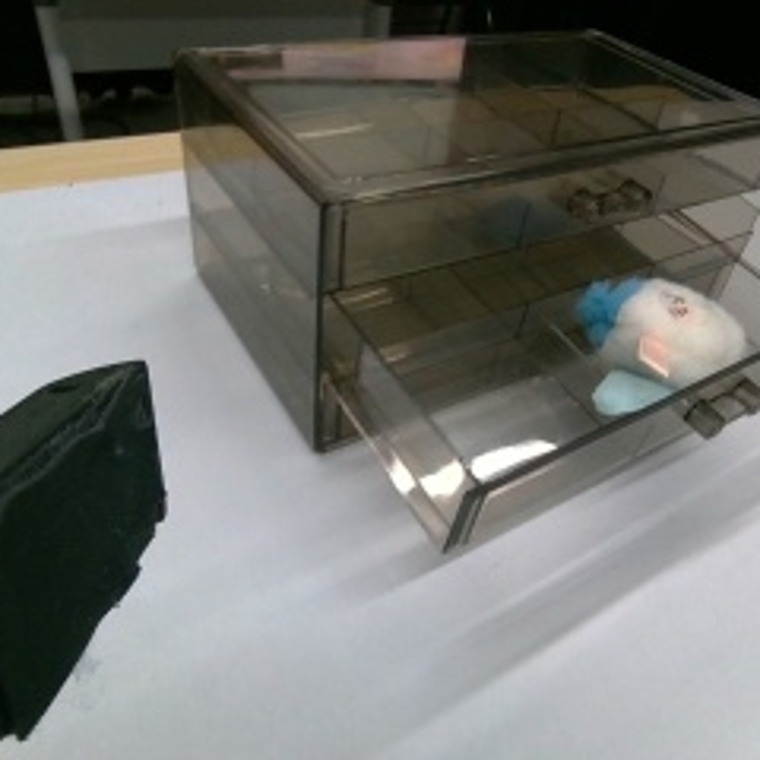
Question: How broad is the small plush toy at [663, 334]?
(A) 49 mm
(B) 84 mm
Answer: (A)

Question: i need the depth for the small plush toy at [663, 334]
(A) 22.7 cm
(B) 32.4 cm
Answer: (A)

